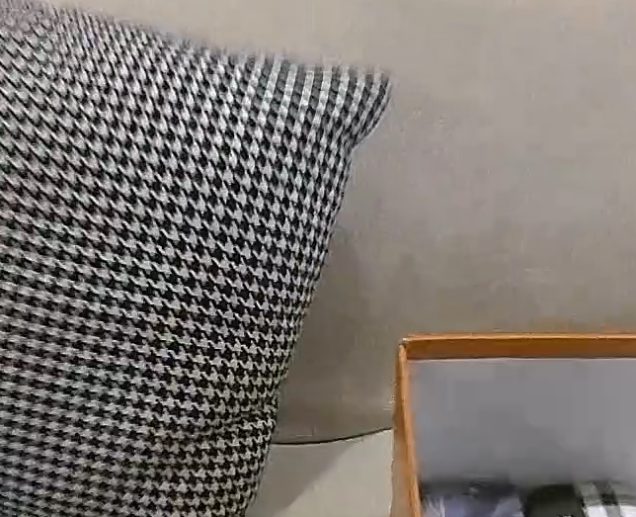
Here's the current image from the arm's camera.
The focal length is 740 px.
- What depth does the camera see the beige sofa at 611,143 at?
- 38.5 cm
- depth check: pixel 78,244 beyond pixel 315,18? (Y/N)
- N
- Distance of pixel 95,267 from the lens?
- 29.5 cm
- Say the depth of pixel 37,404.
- 29.7 cm
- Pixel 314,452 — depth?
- 39.0 cm
